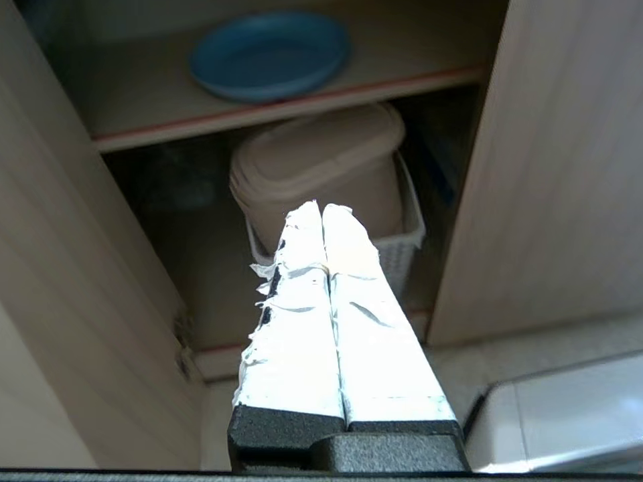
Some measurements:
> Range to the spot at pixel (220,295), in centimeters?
Around 82.1 cm.
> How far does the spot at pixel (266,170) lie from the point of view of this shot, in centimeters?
Around 58.3 cm.
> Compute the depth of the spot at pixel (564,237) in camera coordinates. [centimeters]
Around 60.3 cm.
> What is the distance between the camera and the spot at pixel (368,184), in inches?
Around 24.5 in.
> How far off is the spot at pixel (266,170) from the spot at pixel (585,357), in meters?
Around 0.653 m.
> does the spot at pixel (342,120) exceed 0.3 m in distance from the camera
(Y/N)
Y.
